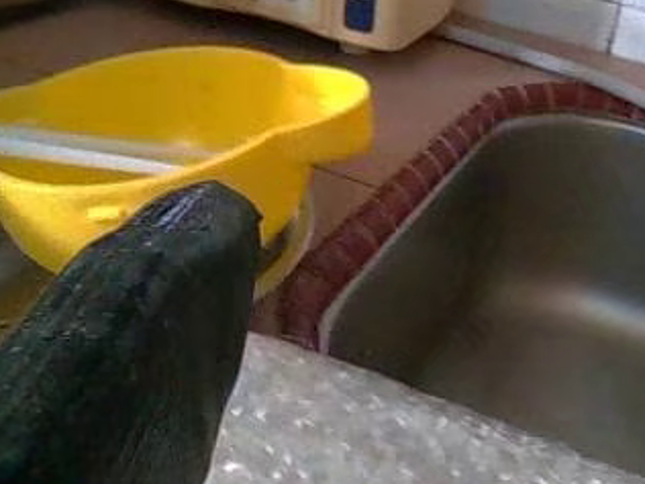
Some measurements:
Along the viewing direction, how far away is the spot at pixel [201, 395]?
About 3.4 inches from the camera.
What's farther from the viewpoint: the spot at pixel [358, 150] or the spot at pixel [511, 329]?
I'd go with the spot at pixel [511, 329].
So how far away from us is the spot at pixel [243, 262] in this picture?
The spot at pixel [243, 262] sits about 3.8 inches away.
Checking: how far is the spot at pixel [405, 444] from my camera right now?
7.8 inches.
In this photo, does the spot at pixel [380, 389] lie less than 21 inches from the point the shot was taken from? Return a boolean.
true
